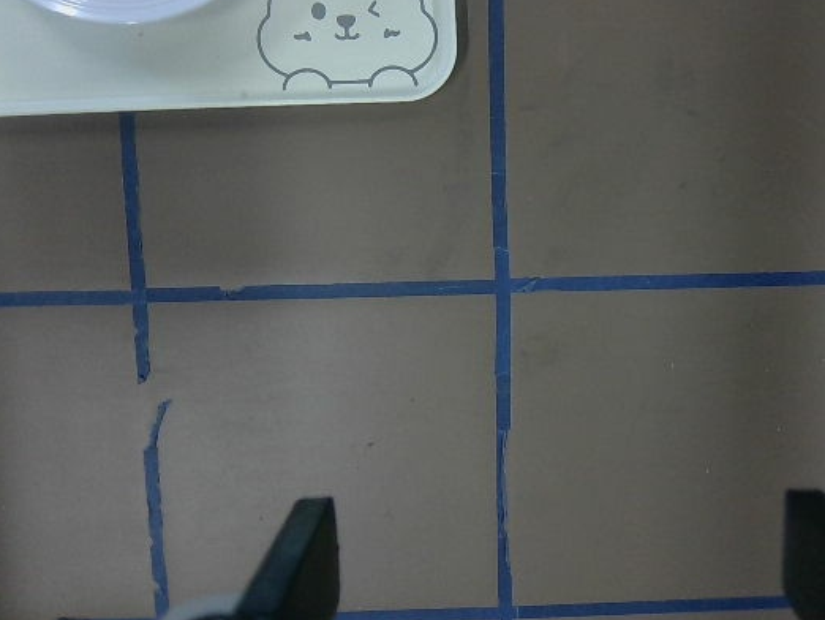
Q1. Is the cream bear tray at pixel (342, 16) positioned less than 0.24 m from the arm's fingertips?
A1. Nope

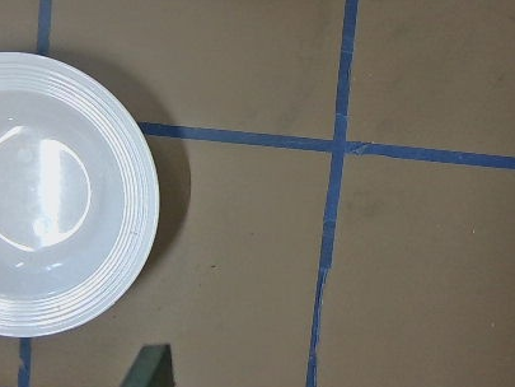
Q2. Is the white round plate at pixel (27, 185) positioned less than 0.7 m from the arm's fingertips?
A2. Yep

